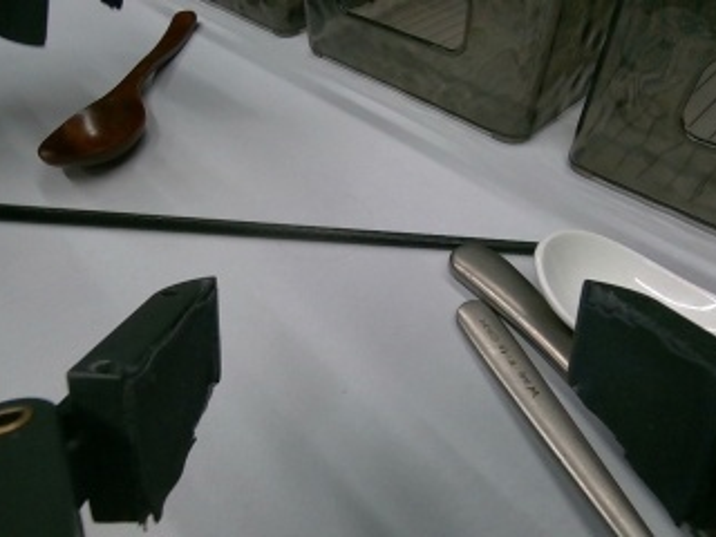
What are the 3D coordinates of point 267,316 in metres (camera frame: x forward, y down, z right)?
(0.164, 0.016, -0.031)

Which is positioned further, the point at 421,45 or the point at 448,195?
the point at 421,45

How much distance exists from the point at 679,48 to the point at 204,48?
25.8 centimetres

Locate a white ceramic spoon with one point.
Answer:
(645, 285)

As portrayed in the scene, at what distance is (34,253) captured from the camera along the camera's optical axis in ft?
0.621

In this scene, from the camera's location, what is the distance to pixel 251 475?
0.424 feet

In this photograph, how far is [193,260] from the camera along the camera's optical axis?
18.3 centimetres

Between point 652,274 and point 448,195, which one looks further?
point 448,195

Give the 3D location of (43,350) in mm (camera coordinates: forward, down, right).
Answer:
(159, 27, -105)

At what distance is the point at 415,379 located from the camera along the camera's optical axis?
0.479 ft

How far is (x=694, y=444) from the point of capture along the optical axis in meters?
0.066

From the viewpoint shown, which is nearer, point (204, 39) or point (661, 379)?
point (661, 379)

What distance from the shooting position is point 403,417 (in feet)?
0.453

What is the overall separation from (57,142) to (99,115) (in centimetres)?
2.4

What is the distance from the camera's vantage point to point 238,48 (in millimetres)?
302

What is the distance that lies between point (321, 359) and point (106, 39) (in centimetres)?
29.6

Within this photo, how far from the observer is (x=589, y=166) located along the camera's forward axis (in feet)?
0.658

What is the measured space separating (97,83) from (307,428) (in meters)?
0.253
